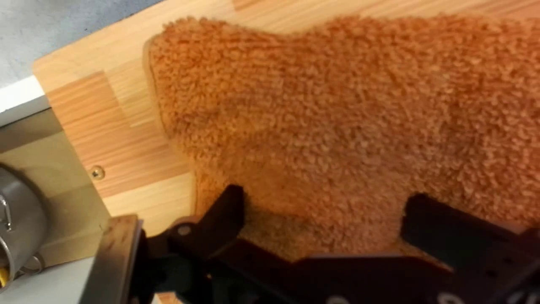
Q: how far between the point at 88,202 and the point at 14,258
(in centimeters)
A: roughly 6.7 centimeters
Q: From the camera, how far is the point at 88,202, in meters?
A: roughly 0.293 meters
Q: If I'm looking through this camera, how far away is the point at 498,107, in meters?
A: roughly 0.121 meters
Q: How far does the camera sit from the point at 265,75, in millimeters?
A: roughly 133 millimeters
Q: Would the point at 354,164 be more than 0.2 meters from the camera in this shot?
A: nope
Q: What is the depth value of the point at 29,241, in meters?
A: roughly 0.272 meters
